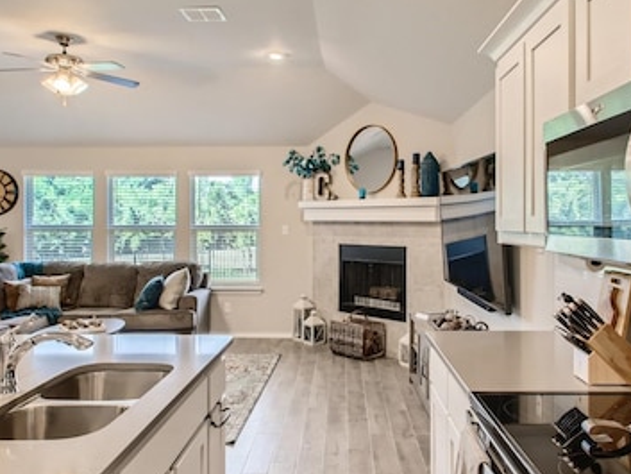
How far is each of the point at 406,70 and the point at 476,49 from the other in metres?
1.05

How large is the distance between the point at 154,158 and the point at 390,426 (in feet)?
15.6

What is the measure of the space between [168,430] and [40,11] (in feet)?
11.5

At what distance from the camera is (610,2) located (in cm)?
134

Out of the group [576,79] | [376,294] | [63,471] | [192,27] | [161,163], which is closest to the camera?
[63,471]

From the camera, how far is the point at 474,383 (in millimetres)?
1699

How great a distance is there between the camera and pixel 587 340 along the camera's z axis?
1.67 metres

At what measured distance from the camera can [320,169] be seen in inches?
249

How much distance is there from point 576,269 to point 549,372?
0.63m

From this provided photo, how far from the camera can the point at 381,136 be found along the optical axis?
591 centimetres

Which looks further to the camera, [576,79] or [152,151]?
[152,151]

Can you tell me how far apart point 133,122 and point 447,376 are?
5472mm

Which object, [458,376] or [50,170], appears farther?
[50,170]

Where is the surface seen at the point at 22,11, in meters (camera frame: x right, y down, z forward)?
(-2.08, -1.61, 3.92)

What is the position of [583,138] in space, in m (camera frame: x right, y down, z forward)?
(0.70, -0.26, 1.37)

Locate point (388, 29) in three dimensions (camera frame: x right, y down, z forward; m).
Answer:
(0.46, -1.30, 3.34)

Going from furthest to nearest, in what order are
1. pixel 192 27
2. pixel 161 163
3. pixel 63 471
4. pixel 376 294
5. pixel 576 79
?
pixel 161 163
pixel 376 294
pixel 192 27
pixel 576 79
pixel 63 471

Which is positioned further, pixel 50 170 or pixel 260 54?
pixel 50 170

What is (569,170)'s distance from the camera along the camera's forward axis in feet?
4.82

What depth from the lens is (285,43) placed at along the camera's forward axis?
4.62 metres

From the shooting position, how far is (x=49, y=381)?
74.5 inches

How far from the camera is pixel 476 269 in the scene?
10.4 ft

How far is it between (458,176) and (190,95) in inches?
122
